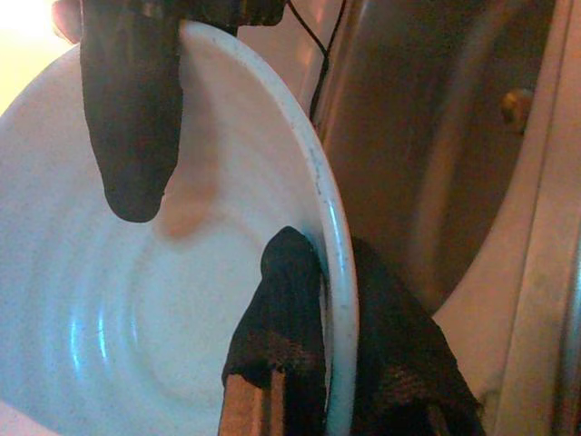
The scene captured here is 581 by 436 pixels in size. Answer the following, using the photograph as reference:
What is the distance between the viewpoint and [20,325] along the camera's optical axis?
5.97 inches

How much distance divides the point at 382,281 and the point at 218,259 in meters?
0.076

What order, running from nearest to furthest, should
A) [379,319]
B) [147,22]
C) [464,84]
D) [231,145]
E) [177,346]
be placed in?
[379,319], [147,22], [231,145], [177,346], [464,84]

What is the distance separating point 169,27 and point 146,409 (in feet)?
0.430

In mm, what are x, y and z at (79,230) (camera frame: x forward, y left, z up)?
(158, 93, -3)

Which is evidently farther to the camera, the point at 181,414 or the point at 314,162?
the point at 181,414

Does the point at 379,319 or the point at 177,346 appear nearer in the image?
the point at 379,319

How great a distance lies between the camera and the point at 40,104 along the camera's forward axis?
0.135 metres

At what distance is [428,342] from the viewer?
0.200 ft

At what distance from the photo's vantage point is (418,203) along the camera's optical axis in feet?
1.639

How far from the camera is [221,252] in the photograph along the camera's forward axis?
0.427 feet

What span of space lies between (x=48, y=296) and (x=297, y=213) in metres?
0.127

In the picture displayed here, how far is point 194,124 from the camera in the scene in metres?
0.119

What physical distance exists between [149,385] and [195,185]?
3.14 inches

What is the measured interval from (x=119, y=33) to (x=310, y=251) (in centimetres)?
7.5

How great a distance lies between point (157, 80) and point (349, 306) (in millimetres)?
79

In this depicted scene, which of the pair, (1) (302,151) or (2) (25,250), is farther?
(2) (25,250)

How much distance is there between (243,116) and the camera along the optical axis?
0.103 meters

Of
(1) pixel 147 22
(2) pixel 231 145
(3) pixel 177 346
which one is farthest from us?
(3) pixel 177 346

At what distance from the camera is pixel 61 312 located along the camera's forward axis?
15.7 centimetres

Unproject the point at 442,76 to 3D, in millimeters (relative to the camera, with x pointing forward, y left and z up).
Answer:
(511, -209, 207)

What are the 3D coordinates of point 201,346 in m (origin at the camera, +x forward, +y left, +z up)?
(0.134, 0.034, -0.045)

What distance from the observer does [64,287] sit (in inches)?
6.23
